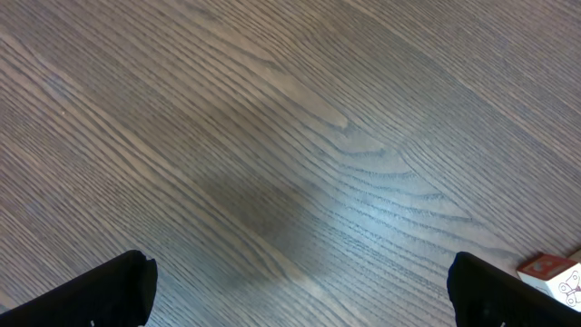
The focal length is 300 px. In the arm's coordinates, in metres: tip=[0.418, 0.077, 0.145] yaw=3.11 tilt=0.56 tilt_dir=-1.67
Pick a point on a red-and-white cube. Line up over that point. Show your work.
Red-and-white cube: pixel (551, 272)
Where the gripper would land: (281, 222)
Offset right in the picture ≈ 0.206 m
Offset up in the picture ≈ -0.034 m
Picture right, in the arm's axes = (cos(yaw), sin(yaw)) = (cos(3.11), sin(3.11)) = (-1.000, 0.032)
Picture up, in the arm's axes = (-sin(yaw), cos(yaw)) = (-0.032, -1.000)
Move = offset right · picture right + offset up · picture up = 0.206 · (-1.000, 0.032) + (-0.034) · (-0.032, -1.000) = (-0.205, 0.041) m
Target = tip + move = (0.418, 0.077) + (-0.205, 0.041) = (0.213, 0.118) m
Distance to move = √((-0.205)² + 0.041²) = 0.209 m
Lined up before the move (within 0.02 m)? 0.209 ≥ 0.02, so no
